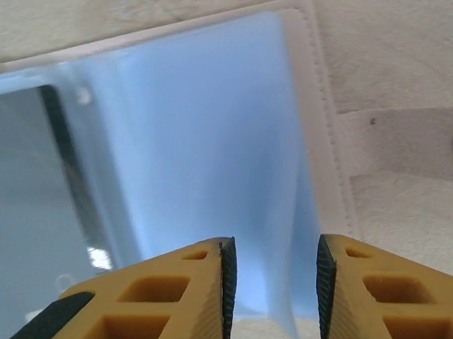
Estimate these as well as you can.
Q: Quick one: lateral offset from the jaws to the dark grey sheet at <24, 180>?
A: 8.1 centimeters left.
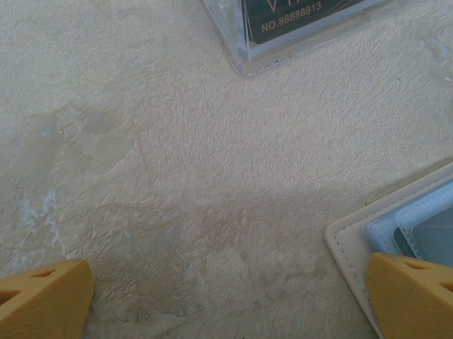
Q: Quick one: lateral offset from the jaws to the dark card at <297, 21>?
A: 2.7 centimeters right.
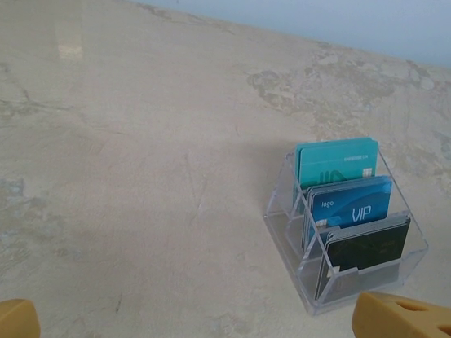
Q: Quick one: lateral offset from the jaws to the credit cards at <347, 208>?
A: 12.9 centimeters right.
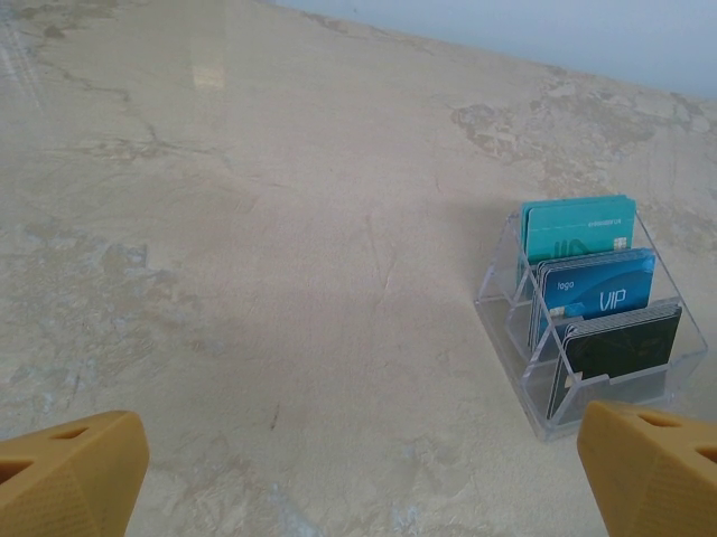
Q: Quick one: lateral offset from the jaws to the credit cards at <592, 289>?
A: 13.9 centimeters right.
